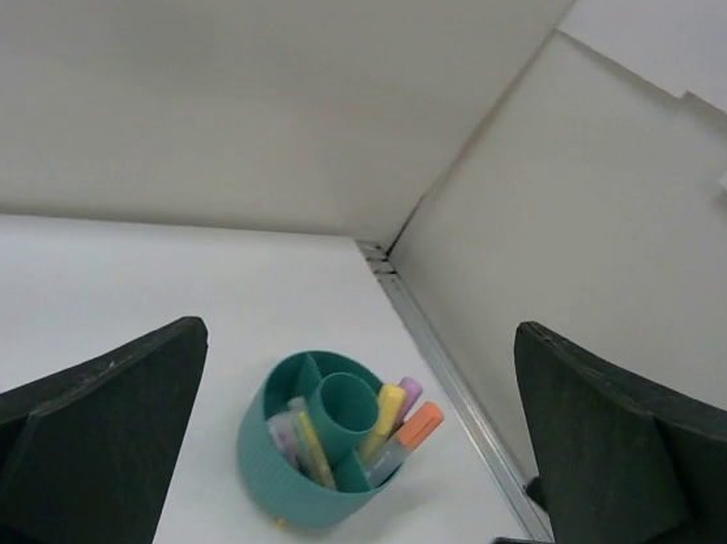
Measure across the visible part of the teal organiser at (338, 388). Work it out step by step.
Actual span ≈ 15.7 cm
Opposite edges: (300, 353), (325, 528)
Span in pixels = √((325 − 300)² + (528 − 353)²) = 177 px
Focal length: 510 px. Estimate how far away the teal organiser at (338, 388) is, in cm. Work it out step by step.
Distance from the camera = focal length × actual span ÷ span in pixels = 510 × 15.7 ÷ 177 = 45.2 cm
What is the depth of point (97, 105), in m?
0.51
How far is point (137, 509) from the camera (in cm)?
10.9
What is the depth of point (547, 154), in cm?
70.4
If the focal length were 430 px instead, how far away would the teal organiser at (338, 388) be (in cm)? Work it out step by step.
Distance from the camera = focal length × actual span ÷ span in pixels = 430 × 15.7 ÷ 177 = 38.1 cm
